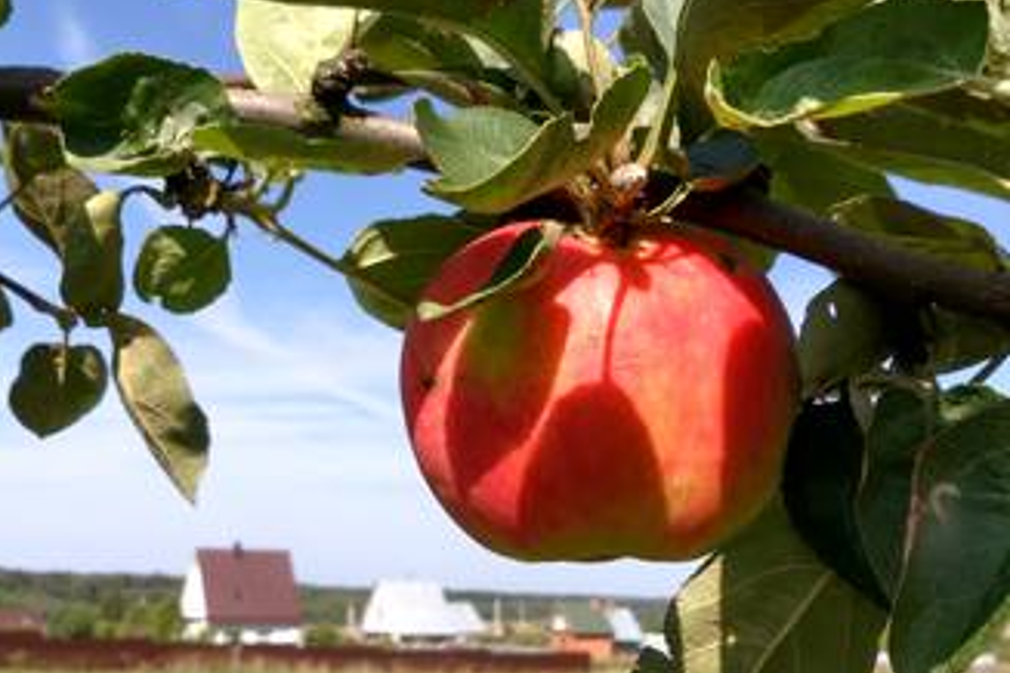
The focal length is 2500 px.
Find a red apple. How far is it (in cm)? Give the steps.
Pixel: (603, 396)
Endpoints: (406, 409), (795, 384)
Size in the image = √((795 − 406)² + (409 − 384)²) = 390 px
Real size ≈ 7.3 cm
Distance = focal length × real size / size in the image = 2500 × 7.3 / 390 = 46.8 cm
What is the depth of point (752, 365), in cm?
47.0
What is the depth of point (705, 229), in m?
0.471
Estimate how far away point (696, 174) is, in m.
0.468
